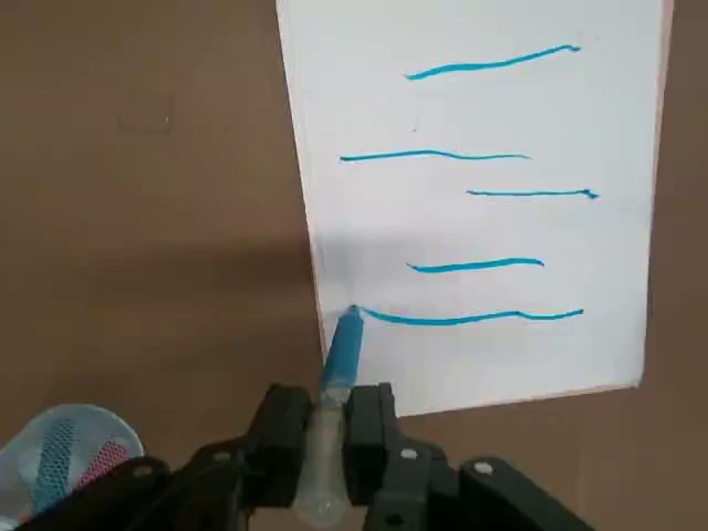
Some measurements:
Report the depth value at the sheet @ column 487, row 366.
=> The depth is 292 mm.
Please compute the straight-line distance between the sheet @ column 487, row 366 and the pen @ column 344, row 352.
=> It comes to 137 mm.
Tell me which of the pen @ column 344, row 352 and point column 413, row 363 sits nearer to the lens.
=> It looks like the pen @ column 344, row 352 is nearer.
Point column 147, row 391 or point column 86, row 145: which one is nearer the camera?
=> Pretty sure it's point column 86, row 145.
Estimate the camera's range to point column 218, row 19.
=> It's 230 mm away.
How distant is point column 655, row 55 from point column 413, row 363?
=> 237 mm or so.
